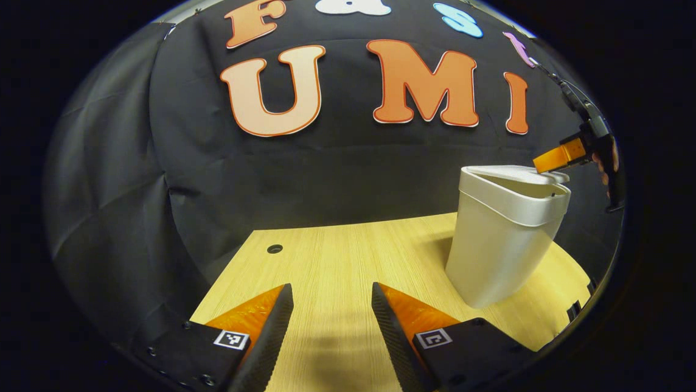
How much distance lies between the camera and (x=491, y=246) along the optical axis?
0.250 metres

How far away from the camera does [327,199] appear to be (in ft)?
1.945

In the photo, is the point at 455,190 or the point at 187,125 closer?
the point at 187,125

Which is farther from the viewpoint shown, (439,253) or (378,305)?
(439,253)

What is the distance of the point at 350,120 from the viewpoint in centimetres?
48.6

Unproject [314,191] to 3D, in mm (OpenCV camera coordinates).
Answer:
(-99, -16, 577)

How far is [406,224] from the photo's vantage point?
645 millimetres

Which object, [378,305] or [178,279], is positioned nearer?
[378,305]

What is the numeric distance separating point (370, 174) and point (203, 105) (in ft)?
1.862

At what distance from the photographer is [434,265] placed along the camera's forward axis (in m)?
0.441

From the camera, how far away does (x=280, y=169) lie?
1.753 feet

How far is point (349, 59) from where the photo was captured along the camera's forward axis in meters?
0.402

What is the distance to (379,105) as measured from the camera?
1.549 feet

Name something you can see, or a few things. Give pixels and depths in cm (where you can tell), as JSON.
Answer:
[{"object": "black cloth wall", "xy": [186, 163], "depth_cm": 42.7}, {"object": "wooden desktop", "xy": [338, 254], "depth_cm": 51.8}, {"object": "garbage bin", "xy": [505, 236]}]

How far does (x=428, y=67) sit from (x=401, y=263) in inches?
25.09

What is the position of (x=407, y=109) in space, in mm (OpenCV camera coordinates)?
(169, -272, 478)

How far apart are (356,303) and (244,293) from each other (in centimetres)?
26.7

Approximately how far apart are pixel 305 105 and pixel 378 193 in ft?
1.186
